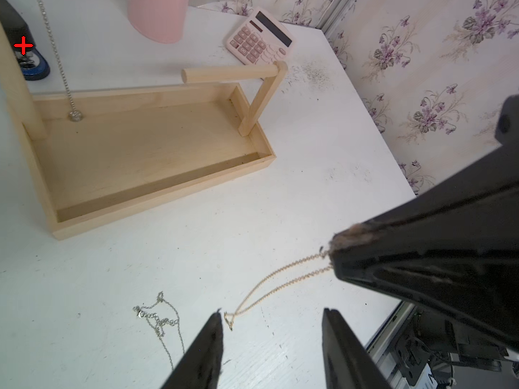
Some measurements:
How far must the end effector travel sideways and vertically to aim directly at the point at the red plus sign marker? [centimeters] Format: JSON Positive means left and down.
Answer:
{"left_cm": 29.4, "down_cm": -9.9}
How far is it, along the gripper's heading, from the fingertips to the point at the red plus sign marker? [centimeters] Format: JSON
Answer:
{"value_cm": 25.6}
